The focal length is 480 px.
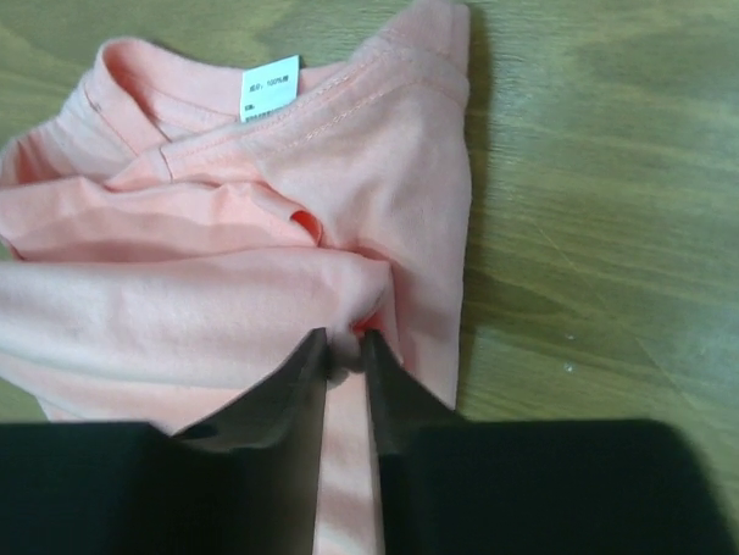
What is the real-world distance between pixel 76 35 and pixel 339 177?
0.531 ft

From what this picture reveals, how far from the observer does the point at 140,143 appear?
19.8cm

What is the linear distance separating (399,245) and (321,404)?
52 millimetres

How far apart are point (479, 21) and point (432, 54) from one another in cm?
2.1

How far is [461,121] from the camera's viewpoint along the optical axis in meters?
0.138

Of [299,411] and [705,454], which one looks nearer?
[299,411]

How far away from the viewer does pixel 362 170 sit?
14.1cm

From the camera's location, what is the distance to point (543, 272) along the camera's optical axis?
15.1 centimetres

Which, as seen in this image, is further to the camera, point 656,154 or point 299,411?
point 656,154

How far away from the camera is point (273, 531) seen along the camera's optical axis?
65 millimetres

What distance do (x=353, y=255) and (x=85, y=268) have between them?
0.115 m

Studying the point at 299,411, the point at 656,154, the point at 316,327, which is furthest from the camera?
the point at 316,327

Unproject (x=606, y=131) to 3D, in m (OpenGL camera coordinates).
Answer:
(0.065, 0.040, -0.131)

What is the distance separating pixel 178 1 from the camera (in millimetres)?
182

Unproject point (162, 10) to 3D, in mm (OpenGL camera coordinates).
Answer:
(-82, 106, -186)

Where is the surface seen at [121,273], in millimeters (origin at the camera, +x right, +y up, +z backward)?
(-96, 1, -183)

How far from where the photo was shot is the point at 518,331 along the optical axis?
0.160m

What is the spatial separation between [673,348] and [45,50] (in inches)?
11.39

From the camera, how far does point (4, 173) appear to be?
214mm

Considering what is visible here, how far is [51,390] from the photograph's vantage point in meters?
0.203

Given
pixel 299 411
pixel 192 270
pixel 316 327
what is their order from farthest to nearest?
pixel 192 270
pixel 316 327
pixel 299 411

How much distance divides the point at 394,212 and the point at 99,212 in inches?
5.66
